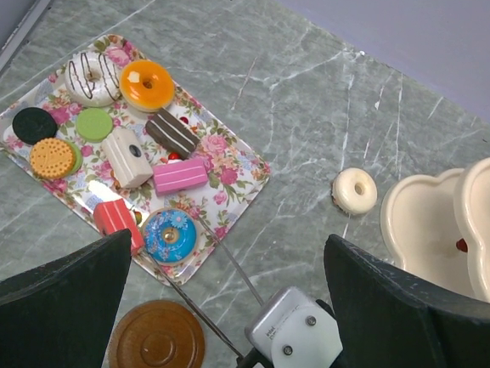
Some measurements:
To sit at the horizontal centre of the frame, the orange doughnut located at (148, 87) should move right.
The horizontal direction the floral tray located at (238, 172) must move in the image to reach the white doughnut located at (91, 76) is left.
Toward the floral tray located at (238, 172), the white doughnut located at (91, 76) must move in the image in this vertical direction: down.
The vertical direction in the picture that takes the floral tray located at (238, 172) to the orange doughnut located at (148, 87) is up.
